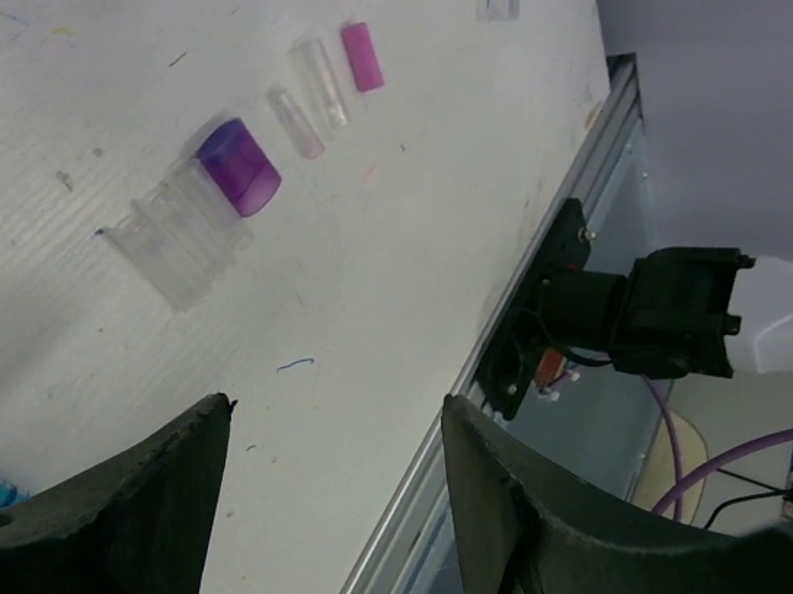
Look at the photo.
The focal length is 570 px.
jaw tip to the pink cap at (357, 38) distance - 8 in
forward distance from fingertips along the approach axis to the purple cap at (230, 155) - 4 in
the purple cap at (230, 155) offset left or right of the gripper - left by 2 in
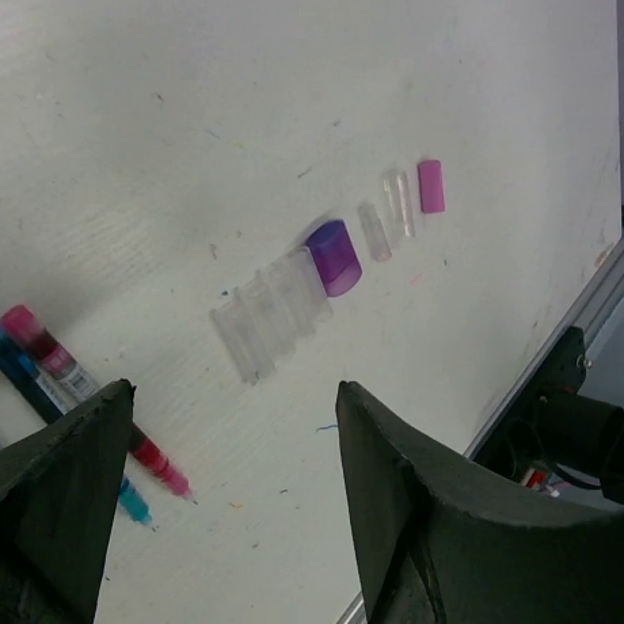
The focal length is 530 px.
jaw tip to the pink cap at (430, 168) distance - 9 in
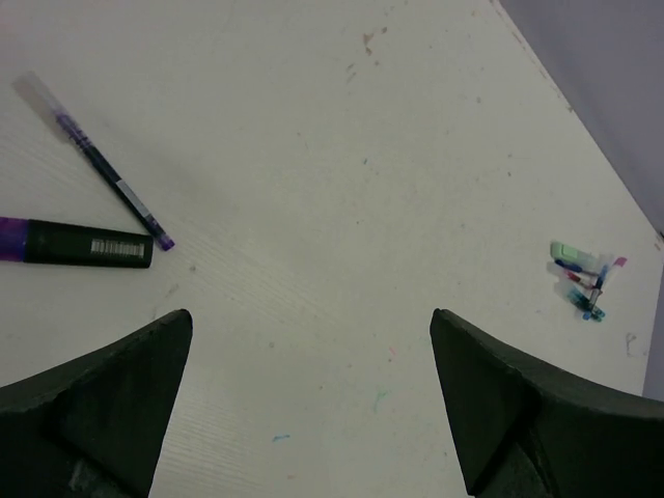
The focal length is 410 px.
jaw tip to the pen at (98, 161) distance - 9 in
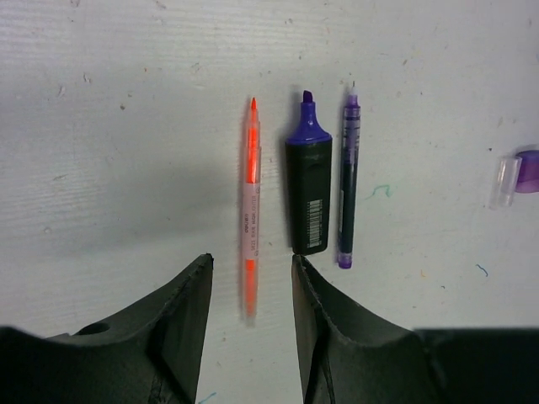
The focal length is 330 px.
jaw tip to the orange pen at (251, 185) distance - 2 in
